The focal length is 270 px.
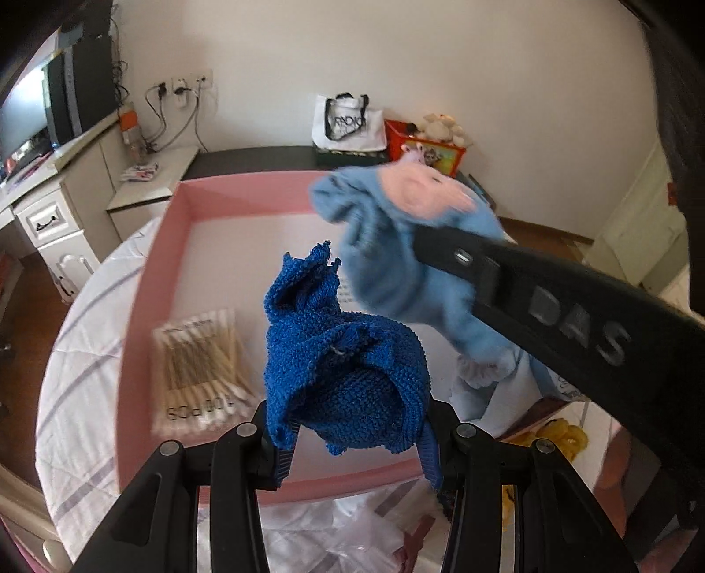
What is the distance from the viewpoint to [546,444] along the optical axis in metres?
0.066

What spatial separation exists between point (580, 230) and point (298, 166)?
229.1 cm

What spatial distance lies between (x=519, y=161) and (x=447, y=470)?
1660 millimetres

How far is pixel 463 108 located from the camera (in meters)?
0.894

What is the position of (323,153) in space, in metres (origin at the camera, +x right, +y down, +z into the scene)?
(-0.116, -0.645, 0.972)

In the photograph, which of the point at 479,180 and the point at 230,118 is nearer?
the point at 230,118

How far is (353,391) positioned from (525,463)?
59mm

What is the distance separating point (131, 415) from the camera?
14.3 cm

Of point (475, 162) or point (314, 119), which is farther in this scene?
point (475, 162)

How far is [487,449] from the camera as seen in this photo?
0.220ft

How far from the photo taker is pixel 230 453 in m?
0.065

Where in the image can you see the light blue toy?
(410,247)

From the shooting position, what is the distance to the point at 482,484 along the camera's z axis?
55 millimetres

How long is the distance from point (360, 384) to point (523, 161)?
5.464ft

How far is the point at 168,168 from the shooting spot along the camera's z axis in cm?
77.1

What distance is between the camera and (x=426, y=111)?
2.994 feet

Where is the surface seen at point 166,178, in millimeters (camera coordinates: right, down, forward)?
(-664, -486, 738)
